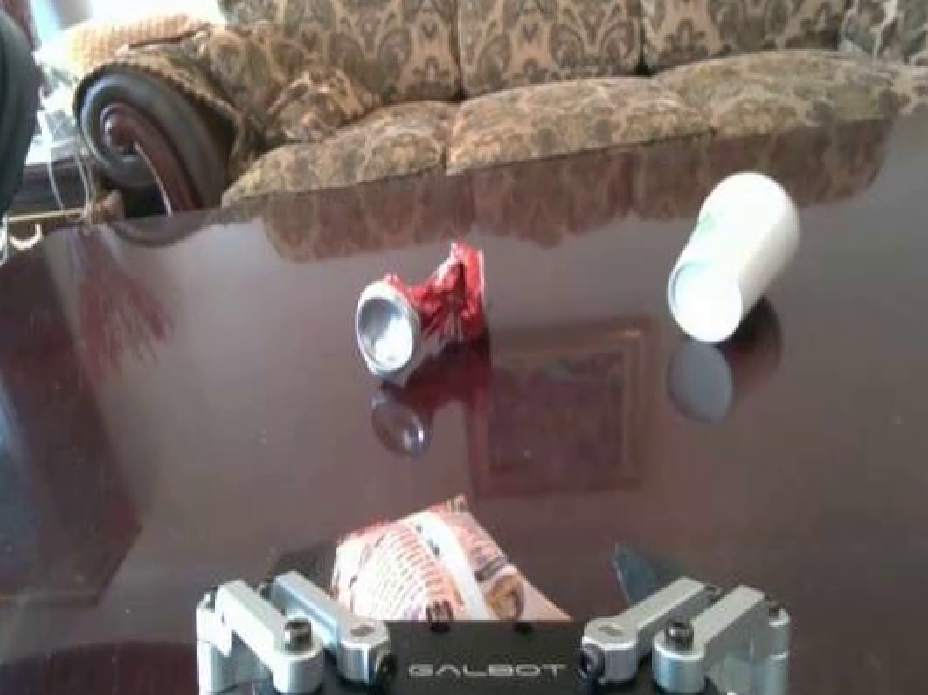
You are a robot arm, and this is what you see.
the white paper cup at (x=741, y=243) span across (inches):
2.8
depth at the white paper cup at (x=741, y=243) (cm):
44.4
